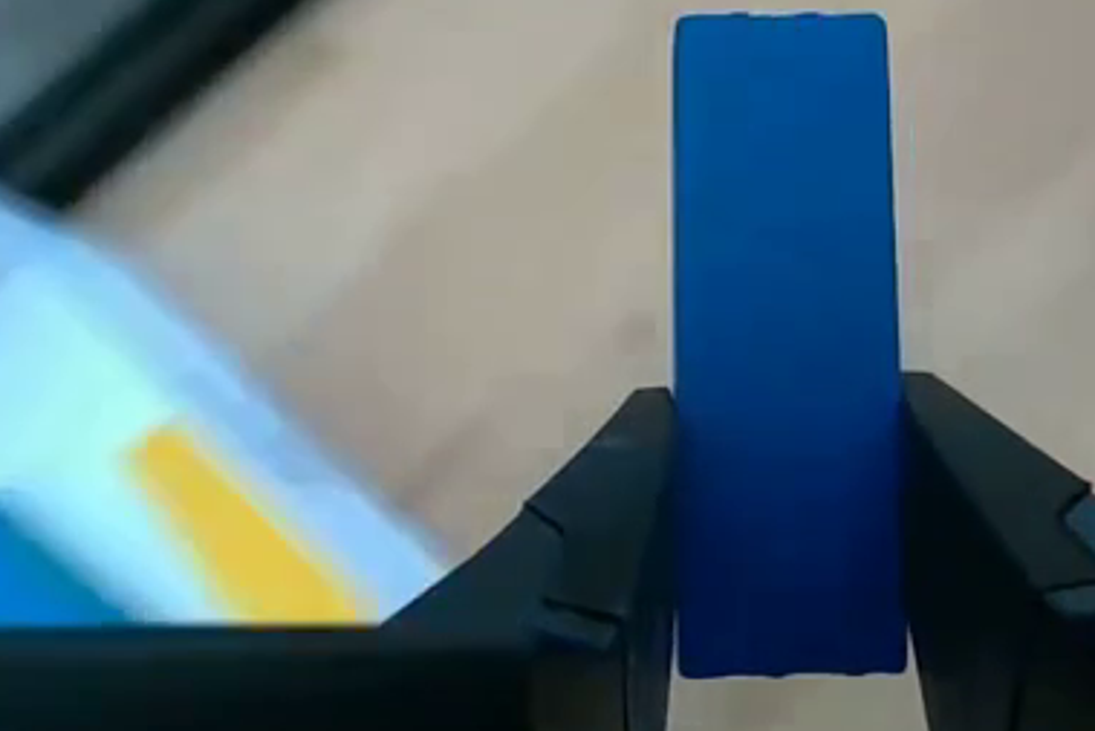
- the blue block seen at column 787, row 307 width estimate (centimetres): 2.2
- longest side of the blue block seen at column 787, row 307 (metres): 0.067
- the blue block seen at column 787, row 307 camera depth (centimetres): 9.6
